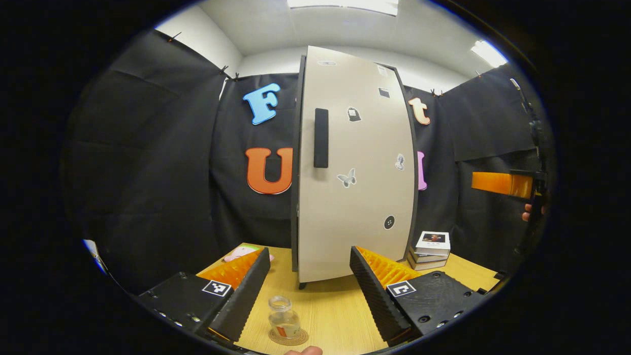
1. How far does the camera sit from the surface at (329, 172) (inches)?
13.6 in
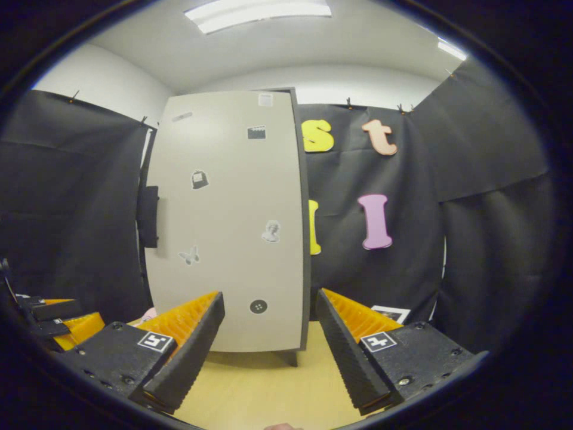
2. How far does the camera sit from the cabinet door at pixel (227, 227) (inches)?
15.4 in
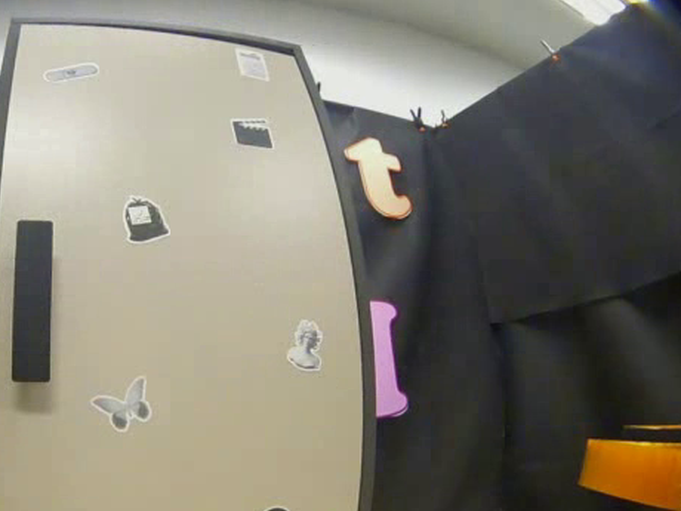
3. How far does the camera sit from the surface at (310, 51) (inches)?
69.1 in
